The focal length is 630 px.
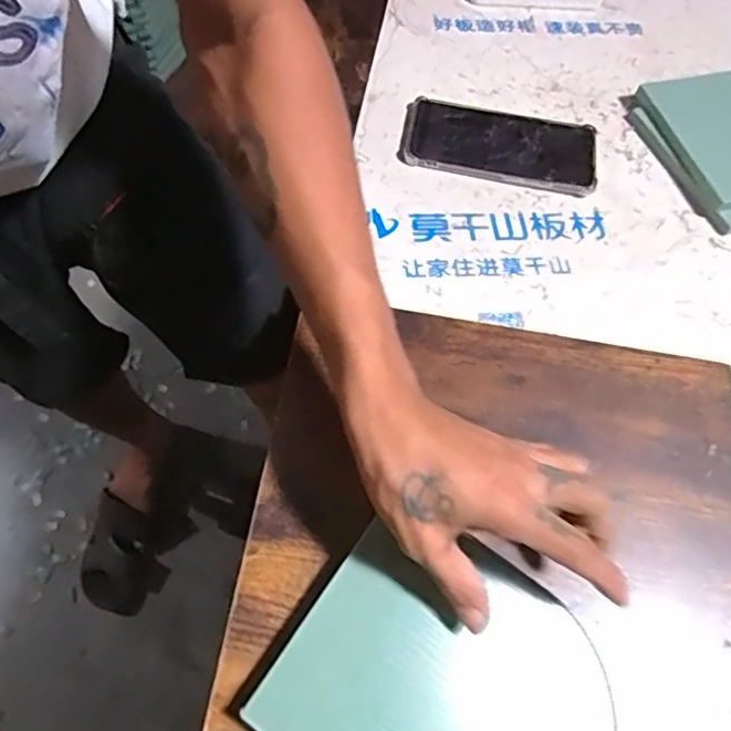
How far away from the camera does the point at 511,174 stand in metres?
0.520

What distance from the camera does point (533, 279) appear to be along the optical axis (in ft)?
1.614

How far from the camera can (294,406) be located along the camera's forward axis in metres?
0.528

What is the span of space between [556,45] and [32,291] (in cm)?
55.7

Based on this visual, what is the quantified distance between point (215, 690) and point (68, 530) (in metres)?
0.942

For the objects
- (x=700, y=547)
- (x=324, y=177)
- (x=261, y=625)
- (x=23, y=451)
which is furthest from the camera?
(x=23, y=451)

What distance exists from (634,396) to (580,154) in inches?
8.81

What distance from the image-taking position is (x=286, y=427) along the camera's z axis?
0.533m

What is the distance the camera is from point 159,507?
1175mm

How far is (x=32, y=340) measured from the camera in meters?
0.607

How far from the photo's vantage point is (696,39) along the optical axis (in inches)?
24.05

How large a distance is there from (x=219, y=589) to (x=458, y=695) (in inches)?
34.13

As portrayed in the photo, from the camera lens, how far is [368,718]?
0.344m

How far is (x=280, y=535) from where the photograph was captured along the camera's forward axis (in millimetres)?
394

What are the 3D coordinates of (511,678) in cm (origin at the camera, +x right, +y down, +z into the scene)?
(8.0, 16.9, 35.6)

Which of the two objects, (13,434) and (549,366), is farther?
(13,434)

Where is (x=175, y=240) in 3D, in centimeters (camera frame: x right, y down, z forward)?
(-15.3, -10.1, 50.2)

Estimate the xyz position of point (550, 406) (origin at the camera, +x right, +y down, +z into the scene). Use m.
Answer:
(0.130, 0.028, 0.444)

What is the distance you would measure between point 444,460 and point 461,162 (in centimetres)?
30.3

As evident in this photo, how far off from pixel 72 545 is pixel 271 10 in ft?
3.584

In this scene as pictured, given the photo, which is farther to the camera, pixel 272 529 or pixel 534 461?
pixel 272 529

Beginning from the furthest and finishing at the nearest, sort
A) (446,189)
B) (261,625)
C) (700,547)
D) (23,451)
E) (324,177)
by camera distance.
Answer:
(23,451) > (446,189) > (700,547) > (261,625) > (324,177)

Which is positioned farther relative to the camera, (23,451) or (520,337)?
(23,451)
